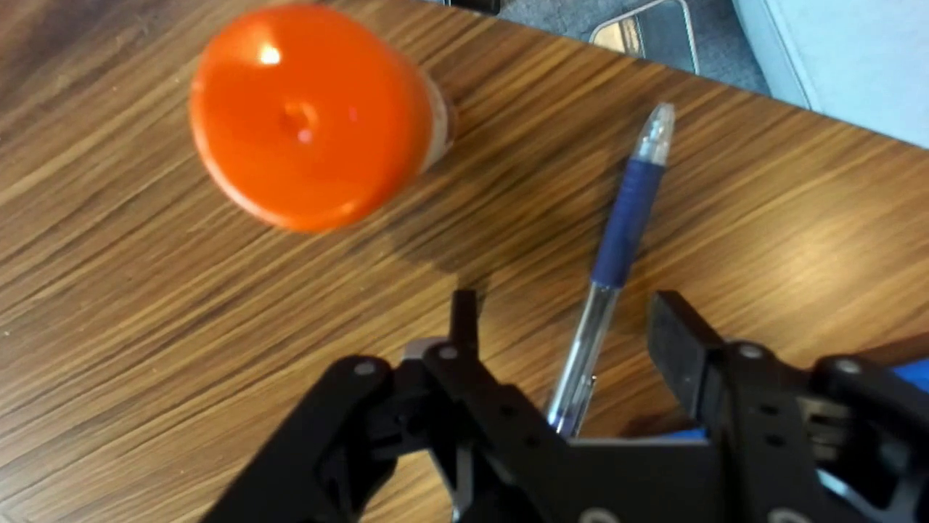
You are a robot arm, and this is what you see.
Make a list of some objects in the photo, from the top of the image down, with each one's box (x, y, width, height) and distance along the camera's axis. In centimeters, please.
1. light blue cushion: [734, 0, 195, 148]; 43.6 cm
2. orange capped bottle: [190, 4, 264, 228]; 6.1 cm
3. blue pen: [547, 103, 127, 334]; 15.9 cm

